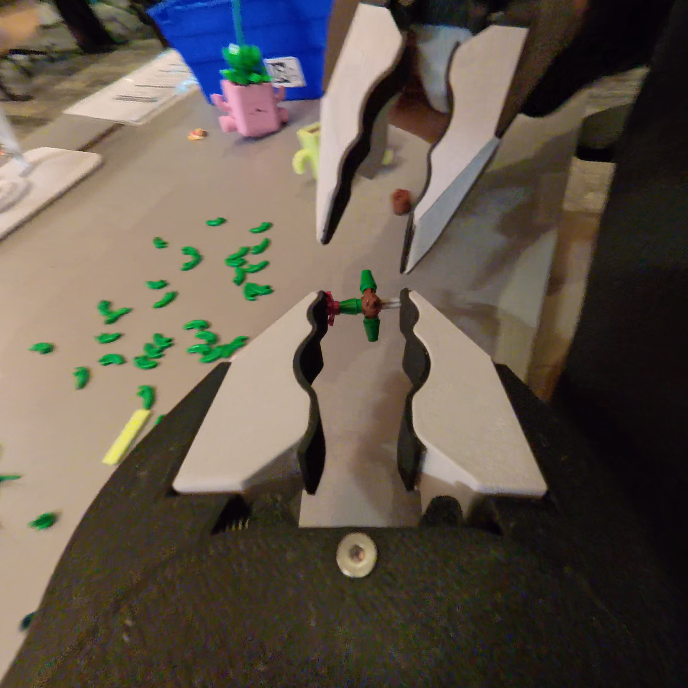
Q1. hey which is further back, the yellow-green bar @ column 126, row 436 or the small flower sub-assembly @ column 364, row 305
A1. the yellow-green bar

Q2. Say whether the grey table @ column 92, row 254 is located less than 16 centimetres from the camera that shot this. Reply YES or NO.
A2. NO

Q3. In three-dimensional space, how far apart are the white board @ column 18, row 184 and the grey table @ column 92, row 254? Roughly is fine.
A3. 22 centimetres

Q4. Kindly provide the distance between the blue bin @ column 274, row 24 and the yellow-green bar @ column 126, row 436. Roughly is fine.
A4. 42 centimetres

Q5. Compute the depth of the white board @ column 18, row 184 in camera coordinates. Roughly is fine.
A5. 42 centimetres

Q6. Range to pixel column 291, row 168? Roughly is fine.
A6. 33 centimetres

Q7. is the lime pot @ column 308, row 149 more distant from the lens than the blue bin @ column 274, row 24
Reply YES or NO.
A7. NO

